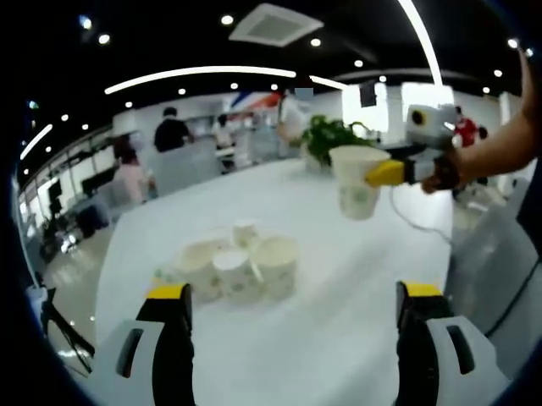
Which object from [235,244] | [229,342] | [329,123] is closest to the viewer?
[229,342]

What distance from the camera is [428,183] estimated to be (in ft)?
0.702

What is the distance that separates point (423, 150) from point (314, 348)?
1.021 feet

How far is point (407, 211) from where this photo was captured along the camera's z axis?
471 millimetres

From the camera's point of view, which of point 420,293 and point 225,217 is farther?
point 225,217

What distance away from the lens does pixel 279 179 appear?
35.34 inches

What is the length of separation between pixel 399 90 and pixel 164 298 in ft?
19.193

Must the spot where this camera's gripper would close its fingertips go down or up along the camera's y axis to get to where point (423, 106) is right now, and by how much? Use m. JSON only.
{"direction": "up", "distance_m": 0.197}

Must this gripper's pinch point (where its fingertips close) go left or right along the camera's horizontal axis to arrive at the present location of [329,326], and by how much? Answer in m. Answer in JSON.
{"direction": "right", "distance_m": 0.060}

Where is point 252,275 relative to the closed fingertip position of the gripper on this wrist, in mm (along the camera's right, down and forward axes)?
(-51, 51, 130)

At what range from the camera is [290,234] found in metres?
0.437

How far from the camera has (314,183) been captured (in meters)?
0.777

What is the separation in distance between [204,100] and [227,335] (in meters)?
5.339

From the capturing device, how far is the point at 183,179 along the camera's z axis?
97.5 cm

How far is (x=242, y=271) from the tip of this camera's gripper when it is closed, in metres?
0.134

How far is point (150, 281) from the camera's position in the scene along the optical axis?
290mm

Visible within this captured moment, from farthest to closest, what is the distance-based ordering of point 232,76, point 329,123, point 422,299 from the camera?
point 232,76, point 329,123, point 422,299

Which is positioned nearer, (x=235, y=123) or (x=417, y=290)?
(x=417, y=290)

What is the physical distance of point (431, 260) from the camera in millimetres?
275

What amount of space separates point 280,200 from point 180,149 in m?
0.791

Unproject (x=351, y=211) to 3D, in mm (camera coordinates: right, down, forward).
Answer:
(79, 4, 218)

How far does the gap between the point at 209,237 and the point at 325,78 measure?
5.707 m

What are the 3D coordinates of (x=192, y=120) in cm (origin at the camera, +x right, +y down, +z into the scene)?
(-256.1, -234.5, 391.7)

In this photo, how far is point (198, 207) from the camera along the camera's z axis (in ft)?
2.164

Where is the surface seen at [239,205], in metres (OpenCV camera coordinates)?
(-0.178, -0.011, 0.637)

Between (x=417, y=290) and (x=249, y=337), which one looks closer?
(x=417, y=290)

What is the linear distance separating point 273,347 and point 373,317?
0.147 m
